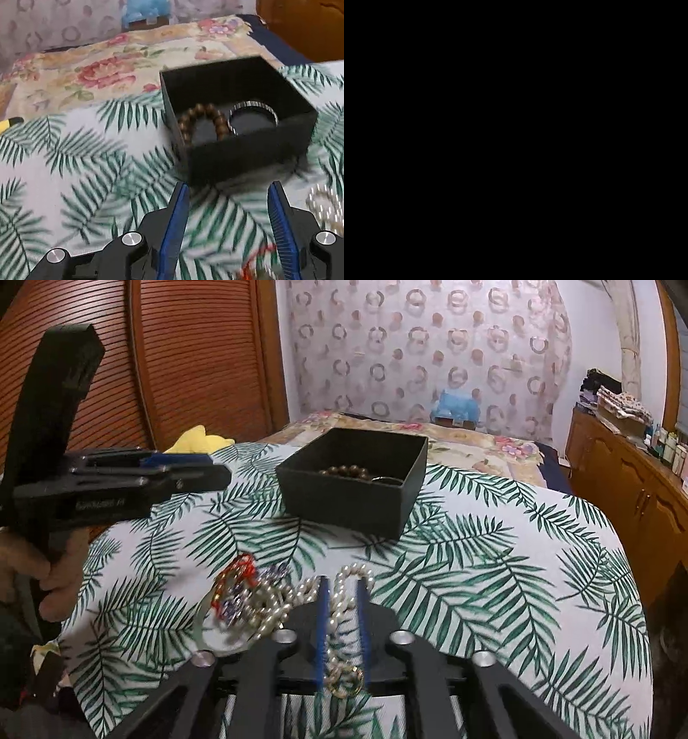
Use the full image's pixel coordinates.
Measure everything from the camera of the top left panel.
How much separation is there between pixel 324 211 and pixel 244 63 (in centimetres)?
19.6

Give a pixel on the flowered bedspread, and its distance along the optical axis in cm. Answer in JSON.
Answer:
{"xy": [111, 65], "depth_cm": 113.2}

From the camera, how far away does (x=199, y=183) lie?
0.770 ft

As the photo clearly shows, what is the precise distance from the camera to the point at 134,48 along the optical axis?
1231 mm

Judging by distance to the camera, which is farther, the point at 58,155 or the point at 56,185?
the point at 58,155

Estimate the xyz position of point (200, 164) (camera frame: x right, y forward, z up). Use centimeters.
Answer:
(2.4, 21.6, -2.1)

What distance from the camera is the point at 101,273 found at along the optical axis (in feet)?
0.219

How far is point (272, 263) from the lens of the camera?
0.173 meters

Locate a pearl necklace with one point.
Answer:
[335,215]

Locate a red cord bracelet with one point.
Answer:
[263,277]

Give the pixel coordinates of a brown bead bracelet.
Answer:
[202,121]

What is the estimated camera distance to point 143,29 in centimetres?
173.8

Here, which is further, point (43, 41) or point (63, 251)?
point (43, 41)

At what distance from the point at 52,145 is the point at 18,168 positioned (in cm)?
5.5

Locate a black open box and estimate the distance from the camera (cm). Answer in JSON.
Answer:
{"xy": [251, 133], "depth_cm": 20.3}

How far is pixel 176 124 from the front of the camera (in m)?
0.224

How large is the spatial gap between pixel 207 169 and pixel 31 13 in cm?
212.1

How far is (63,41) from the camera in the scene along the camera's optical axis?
1.903m

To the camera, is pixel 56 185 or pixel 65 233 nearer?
pixel 65 233

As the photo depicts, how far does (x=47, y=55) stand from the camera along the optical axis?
1.269 m

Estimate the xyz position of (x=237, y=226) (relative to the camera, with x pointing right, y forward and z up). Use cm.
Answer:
(5.2, 20.5, -7.3)

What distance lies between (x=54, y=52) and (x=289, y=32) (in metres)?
1.654

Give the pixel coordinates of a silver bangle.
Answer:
(254, 110)
